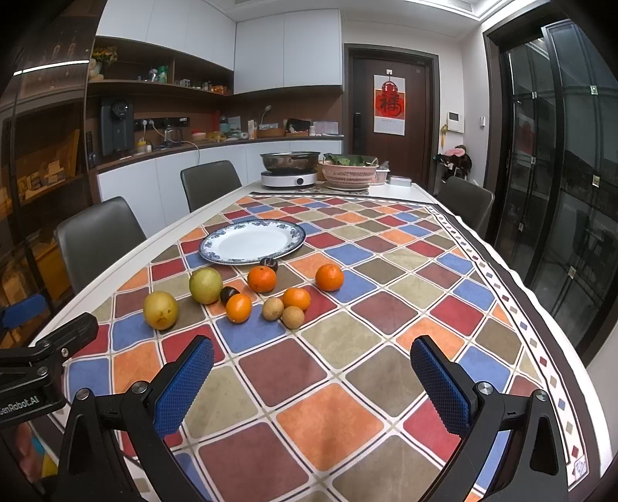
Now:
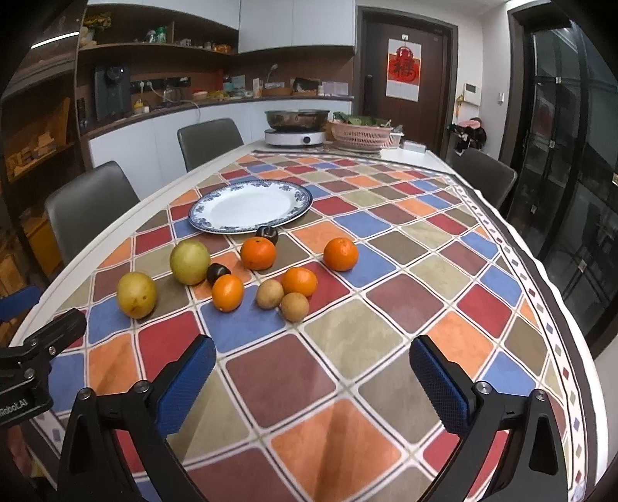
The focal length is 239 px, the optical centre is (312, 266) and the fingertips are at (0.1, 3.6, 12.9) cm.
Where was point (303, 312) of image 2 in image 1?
[300, 321]
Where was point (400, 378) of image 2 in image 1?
[379, 368]
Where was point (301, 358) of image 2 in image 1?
[299, 355]
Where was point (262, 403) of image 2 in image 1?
[269, 389]
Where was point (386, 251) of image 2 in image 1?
[369, 274]
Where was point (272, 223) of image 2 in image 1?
[273, 256]
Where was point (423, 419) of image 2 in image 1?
[401, 398]
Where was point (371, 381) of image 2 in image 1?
[356, 370]
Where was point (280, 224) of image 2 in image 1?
[279, 257]
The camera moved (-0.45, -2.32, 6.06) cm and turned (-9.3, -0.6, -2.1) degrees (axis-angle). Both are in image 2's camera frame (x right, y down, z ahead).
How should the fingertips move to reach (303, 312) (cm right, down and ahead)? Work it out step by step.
Match in image 1: (300, 321)
Lens distortion: small
With the camera's turn undone = (300, 321) rotated by (9.3, 0.6, 2.1) degrees = (302, 281)
Disparity in y = 281 - 312 = -31 px
Pixels from centre = 281 - 266 = 15 px
Depth = (focal length * move down - pixels from centre * move ahead) / disparity = (239 * (-2.32) - 15 * 6.06) / (-31) = (-554.48 - 90.9) / (-31) = -645.38 / (-31) = 20.8 cm
Right of the camera = (x - centre x) * depth / focal length = (303 - 312) * 20.8 / 239 = -0.8 cm
Down from the camera = (y - centre y) * depth / focal length = (312 - 266) * 20.8 / 239 = 4.0 cm
From the fingertips = (right, down, depth) - fingertips = (-0.8, 4.0, 20.8) - (0.1, 3.6, 12.9) = (-0.9, 0.4, 7.9) cm
If I closed now, would that point be between the fingertips? no
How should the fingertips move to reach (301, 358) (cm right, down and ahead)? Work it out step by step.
Match in image 1: (299, 355)
Lens distortion: small
With the camera's turn undone = (299, 355) rotated by (9.3, 0.6, 2.1) degrees = (300, 313)
Disparity in y = 313 - 358 = -45 px
Pixels from centre = 313 - 266 = 47 px
Depth = (focal length * move down - pixels from centre * move ahead) / disparity = (239 * (-2.32) - 47 * 6.06) / (-45) = (-554.48 - 284.82) / (-45) = -839.3 / (-45) = 18.7 cm
Right of the camera ≈ -0.9 cm
Down from the camera ≈ 7.6 cm
From the fingertips = (right, down, depth) - fingertips = (-0.9, 7.6, 18.7) - (0.1, 3.6, 12.9) = (-1.0, 4.0, 5.8) cm
If I closed now, would that point be between the fingertips? no
